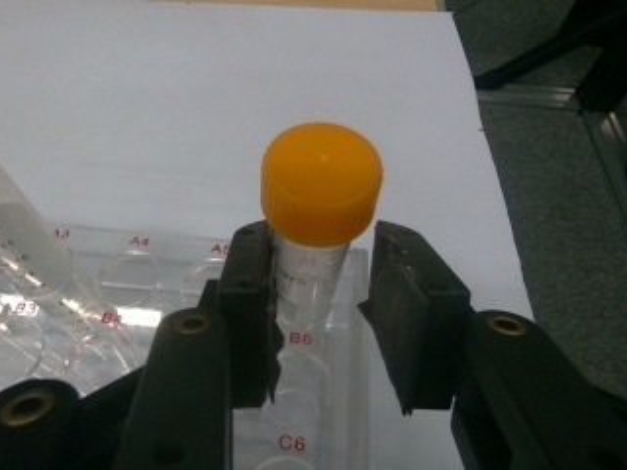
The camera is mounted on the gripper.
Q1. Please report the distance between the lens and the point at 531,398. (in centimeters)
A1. 5.7 cm

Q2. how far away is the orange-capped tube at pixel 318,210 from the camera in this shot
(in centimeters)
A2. 5.9 cm

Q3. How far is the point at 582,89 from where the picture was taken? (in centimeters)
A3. 120.3 cm

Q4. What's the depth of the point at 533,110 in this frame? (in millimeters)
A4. 1222 mm

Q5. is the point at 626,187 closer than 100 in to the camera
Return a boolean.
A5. true

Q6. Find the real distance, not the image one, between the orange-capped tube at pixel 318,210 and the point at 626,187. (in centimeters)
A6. 125.8 cm

